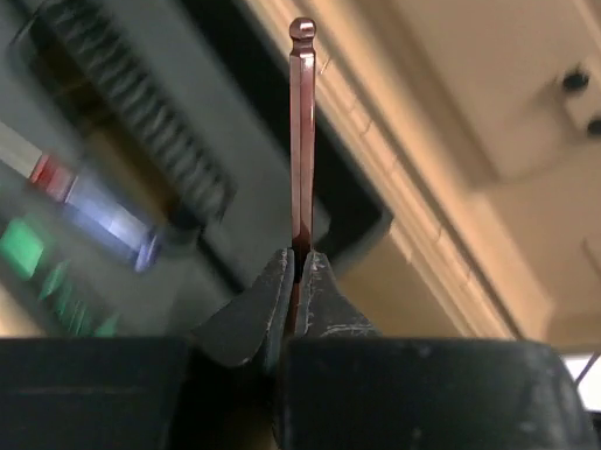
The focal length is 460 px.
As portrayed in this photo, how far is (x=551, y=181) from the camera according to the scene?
0.947 feet

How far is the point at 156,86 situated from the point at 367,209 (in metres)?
0.150

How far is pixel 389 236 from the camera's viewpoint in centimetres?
31.5

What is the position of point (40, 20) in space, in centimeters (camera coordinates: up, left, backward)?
(9.4, 11.9, -20.9)

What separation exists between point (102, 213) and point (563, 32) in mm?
256

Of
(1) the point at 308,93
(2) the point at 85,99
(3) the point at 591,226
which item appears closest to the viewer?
(1) the point at 308,93

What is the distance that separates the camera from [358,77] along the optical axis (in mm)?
290

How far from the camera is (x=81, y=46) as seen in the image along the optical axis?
212mm

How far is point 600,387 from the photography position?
2.357 feet

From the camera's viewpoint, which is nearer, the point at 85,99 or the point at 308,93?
the point at 308,93

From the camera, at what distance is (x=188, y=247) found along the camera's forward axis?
26.0 cm

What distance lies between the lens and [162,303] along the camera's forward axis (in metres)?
0.255

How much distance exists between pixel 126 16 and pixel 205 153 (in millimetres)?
116

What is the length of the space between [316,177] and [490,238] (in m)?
0.133

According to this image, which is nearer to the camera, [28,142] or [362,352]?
[362,352]

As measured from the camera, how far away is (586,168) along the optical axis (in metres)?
0.271

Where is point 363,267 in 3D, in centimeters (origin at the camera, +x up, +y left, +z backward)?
(-3.3, -4.9, -35.5)
